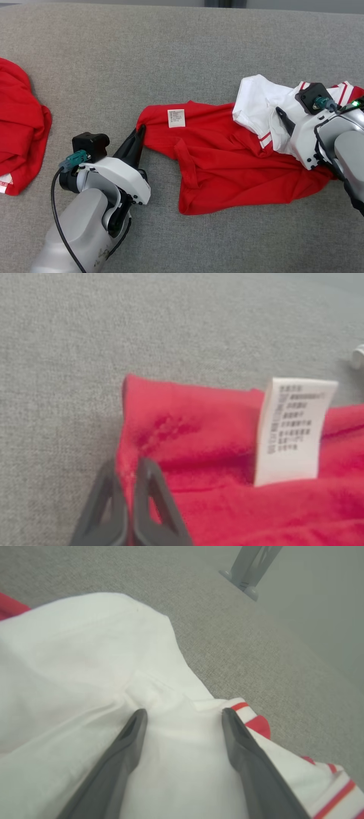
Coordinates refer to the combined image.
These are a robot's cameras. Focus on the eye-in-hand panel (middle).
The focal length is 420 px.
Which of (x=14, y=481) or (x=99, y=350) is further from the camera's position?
(x=99, y=350)

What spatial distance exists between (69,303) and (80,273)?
0.115 ft

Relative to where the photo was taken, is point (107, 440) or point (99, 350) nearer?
point (107, 440)

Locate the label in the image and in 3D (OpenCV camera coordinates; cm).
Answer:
(293, 428), at (3.1, 0.5, 12.3)

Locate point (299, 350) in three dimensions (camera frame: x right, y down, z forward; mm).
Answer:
(65, -33, 242)

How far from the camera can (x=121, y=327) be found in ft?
0.64

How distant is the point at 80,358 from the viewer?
0.17 m

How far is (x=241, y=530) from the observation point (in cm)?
11.3

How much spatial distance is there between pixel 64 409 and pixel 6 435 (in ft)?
0.08

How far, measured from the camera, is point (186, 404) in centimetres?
12.1

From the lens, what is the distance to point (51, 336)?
0.17m

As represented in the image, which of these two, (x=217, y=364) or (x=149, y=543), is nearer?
(x=149, y=543)

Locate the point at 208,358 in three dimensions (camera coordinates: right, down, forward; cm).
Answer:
(1.2, -2.5, 20.1)

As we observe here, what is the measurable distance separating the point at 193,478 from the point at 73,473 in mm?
37

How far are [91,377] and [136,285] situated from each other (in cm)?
9.2

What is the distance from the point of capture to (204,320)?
0.23 meters

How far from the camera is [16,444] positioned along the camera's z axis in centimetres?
12.6

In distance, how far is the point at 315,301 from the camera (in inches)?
12.59
